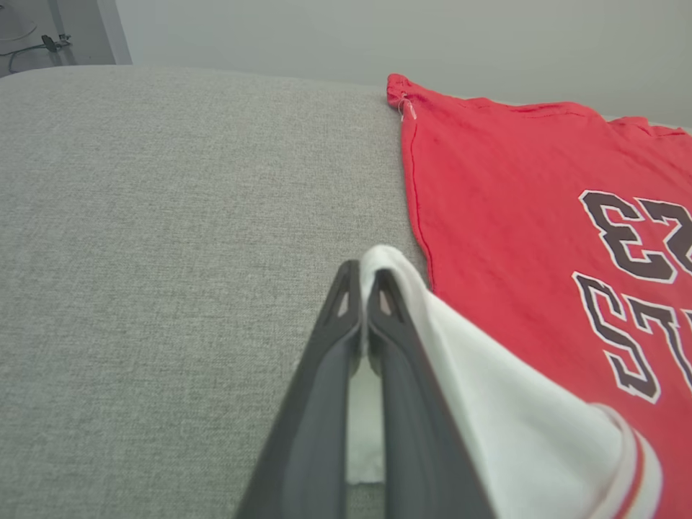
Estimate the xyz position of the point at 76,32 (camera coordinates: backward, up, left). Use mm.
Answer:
(-1301, 889, 1052)

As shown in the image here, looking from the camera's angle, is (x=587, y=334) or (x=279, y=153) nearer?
(x=587, y=334)

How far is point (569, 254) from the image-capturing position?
0.689 feet

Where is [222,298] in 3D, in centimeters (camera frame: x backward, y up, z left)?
(-16.9, -1.8, 5.9)

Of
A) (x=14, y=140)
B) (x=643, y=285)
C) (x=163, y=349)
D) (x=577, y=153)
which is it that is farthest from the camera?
(x=577, y=153)

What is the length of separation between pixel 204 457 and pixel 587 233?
0.25 metres

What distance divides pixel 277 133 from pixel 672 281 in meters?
0.28

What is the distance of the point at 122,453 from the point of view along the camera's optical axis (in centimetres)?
12.8

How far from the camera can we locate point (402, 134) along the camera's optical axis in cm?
27.3

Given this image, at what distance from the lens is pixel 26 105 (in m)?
0.27

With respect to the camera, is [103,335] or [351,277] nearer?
[351,277]

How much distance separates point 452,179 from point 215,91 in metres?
0.22

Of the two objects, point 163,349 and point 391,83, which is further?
point 391,83

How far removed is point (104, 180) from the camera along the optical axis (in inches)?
8.33

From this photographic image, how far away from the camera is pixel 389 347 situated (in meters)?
0.07

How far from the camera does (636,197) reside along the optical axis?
0.853ft

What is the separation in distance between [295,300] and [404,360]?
0.11 metres

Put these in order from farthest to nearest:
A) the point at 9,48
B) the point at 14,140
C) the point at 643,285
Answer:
the point at 9,48 > the point at 14,140 > the point at 643,285

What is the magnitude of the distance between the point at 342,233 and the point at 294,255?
3.2 centimetres

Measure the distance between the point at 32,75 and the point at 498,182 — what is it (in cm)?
43.6

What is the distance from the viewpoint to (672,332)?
18.3cm

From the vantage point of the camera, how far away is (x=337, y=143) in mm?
261

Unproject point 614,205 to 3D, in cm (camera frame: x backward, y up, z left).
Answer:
(-24.9, 4.0, -19.6)
